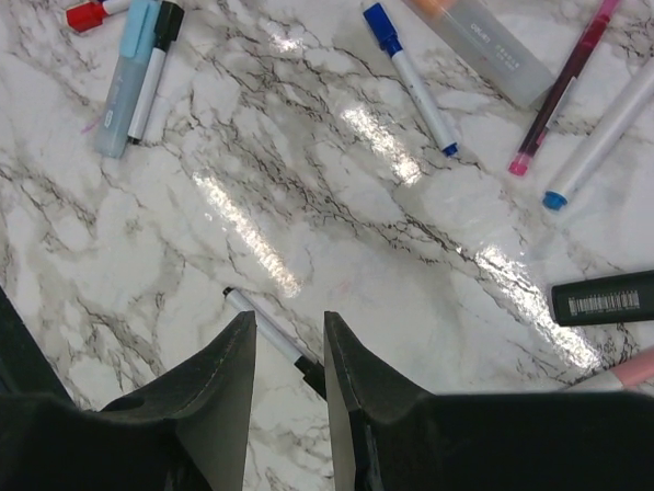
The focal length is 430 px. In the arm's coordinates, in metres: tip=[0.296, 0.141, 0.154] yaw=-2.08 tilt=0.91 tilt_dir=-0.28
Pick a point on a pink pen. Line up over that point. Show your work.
Pink pen: at (586, 44)
Where the gripper would land: (357, 295)
Error right in the picture: about 0.132 m
Error up in the picture: about 0.140 m
Picture right, in the arm's axes = (cos(yaw), sin(yaw)) = (cos(-2.08), sin(-2.08)) = (-0.487, -0.873)
Picture up, in the arm's axes = (-sin(yaw), cos(yaw)) = (0.873, -0.487)
Move = error right * picture right + error up * picture up = 0.132 * (-0.487, -0.873) + 0.140 * (0.873, -0.487) = (0.058, -0.183) m
Target = tip + move = (0.296, 0.141) + (0.058, -0.183) = (0.354, -0.042) m
Distance to move = sqrt(0.058^2 + (-0.183)^2) = 0.192 m
Lined up before the move (within 0.02 m)? 0.192 >= 0.02, so no
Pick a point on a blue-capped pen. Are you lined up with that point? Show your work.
Blue-capped pen: at (139, 32)
Where the gripper would land: (357, 295)
Error right in the picture: about -0.151 m
Error up in the picture: about 0.191 m
Picture right, in the arm's axes = (cos(yaw), sin(yaw)) = (cos(-2.08), sin(-2.08)) = (-0.487, -0.873)
Picture up, in the arm's axes = (-sin(yaw), cos(yaw)) = (0.873, -0.487)
Move = error right * picture right + error up * picture up = -0.151 * (-0.487, -0.873) + 0.191 * (0.873, -0.487) = (0.240, 0.039) m
Target = tip + move = (0.296, 0.141) + (0.240, 0.039) = (0.536, 0.180) m
Distance to move = sqrt(0.240^2 + 0.039^2) = 0.243 m
Lined up (within 0.02 m)? 0.243 >= 0.02, so no
